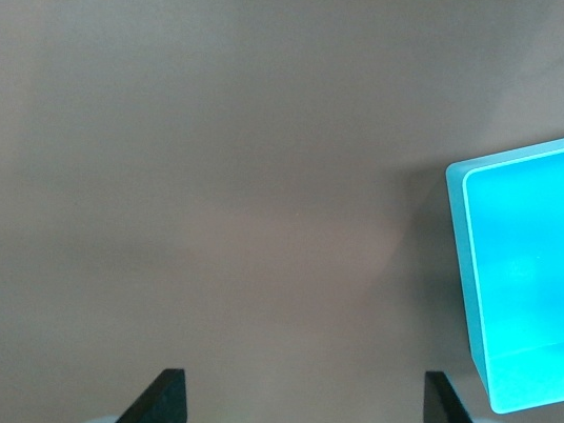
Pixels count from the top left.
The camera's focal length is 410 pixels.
1. How far apart sideways are the gripper tips and the box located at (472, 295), and in what direction? Reply in plain English.
About 180mm to the right, I think.
2. Quick check: fingertips to the box, along the approach axis, how far? Reply in plain English.
About 323mm along the axis.
